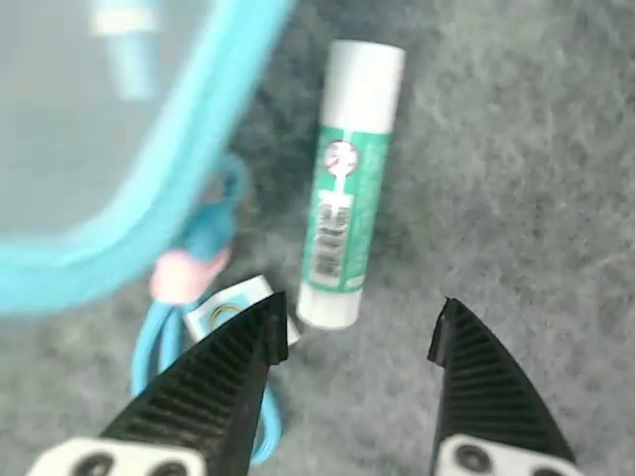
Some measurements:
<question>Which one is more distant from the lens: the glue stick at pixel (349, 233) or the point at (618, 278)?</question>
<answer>the point at (618, 278)</answer>
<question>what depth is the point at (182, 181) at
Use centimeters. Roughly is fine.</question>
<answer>8 cm</answer>
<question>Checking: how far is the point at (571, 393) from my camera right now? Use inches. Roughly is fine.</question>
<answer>7 in</answer>
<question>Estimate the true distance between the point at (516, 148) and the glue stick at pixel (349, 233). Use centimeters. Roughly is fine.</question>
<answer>6 cm</answer>
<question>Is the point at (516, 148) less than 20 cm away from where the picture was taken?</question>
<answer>yep</answer>
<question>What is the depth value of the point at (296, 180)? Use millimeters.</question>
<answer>144 mm</answer>
